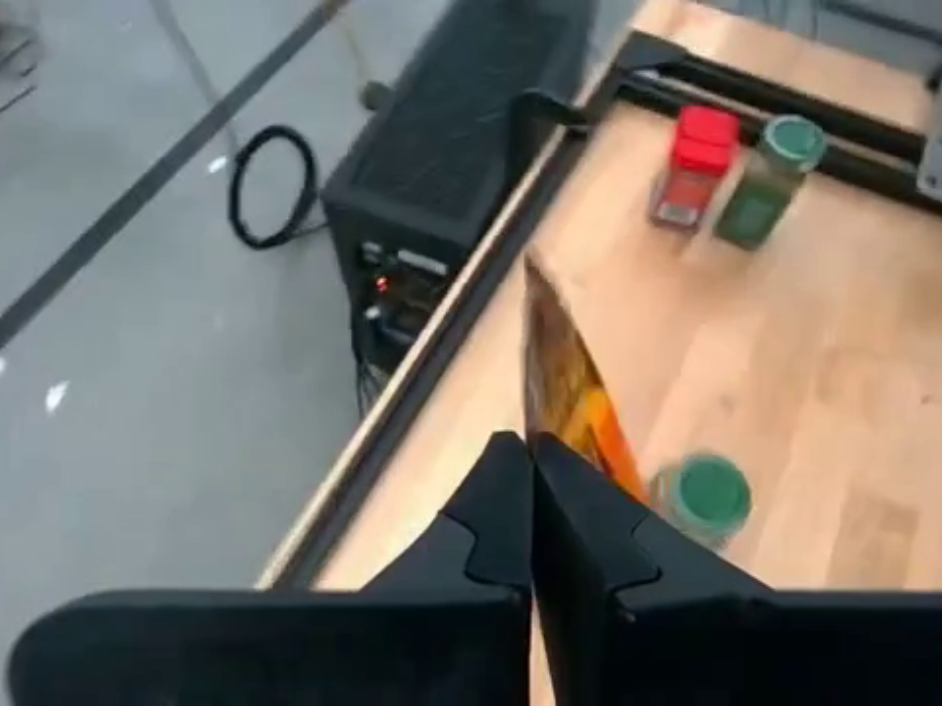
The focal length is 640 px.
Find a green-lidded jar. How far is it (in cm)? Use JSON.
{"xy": [785, 155], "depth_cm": 45.4}
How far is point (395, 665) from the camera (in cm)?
3.5
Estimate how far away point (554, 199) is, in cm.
56.3
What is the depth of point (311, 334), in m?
1.435
